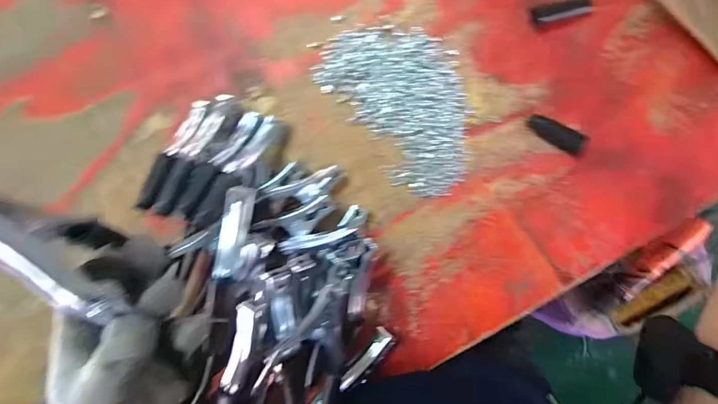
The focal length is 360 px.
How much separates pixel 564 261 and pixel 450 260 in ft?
0.408

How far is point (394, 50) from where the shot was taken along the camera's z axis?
407mm

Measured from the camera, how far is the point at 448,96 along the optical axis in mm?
401

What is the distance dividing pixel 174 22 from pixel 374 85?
0.258 meters

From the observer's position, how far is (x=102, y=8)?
455mm

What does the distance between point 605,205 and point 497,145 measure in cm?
13.3

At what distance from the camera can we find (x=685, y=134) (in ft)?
1.211

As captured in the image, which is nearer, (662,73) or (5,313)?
(662,73)

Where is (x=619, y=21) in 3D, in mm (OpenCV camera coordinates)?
(280, -193, 376)

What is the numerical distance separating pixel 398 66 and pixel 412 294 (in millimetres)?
259

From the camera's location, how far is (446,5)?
1.326 feet

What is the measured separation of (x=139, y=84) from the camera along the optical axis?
447 millimetres

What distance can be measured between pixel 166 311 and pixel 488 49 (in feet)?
1.302

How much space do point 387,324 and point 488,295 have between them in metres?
0.119

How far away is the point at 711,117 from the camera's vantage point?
14.35 inches

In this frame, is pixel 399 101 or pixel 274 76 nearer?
pixel 399 101

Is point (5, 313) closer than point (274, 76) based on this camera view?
No

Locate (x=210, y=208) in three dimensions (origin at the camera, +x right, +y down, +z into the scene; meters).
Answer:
(-0.146, 0.007, 0.366)

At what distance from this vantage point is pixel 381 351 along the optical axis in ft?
1.279

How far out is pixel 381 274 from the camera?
418 mm

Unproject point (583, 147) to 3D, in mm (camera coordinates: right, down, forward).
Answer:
(246, -59, 386)
